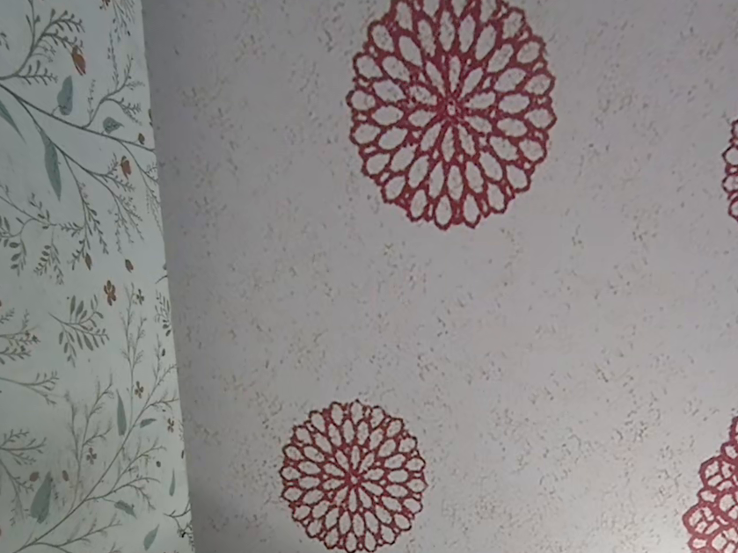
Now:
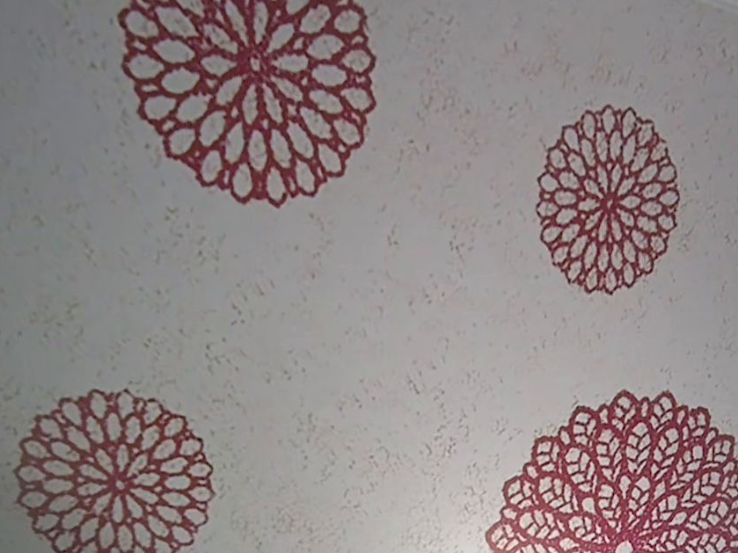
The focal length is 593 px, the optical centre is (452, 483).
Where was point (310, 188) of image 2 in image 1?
[500, 206]
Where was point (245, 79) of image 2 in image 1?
[444, 124]
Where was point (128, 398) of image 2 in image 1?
[359, 407]
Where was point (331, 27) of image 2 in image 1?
[514, 61]
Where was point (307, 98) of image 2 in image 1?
[495, 128]
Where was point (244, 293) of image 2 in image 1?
[449, 307]
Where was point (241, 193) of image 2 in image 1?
[442, 222]
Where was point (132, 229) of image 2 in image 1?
[361, 267]
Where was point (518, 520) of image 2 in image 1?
[718, 503]
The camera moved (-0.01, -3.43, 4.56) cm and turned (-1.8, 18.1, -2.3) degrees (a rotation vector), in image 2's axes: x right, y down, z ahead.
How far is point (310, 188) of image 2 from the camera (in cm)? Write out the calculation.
Same point in image 1: (500, 206)
Lens distortion: small, but non-square pixels can throw off triangulation
Depth by eye: about 55.1 cm
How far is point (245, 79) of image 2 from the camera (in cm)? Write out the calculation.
Same point in image 1: (444, 124)
Lens distortion: small, but non-square pixels can throw off triangulation
Depth by eye: about 51.4 cm
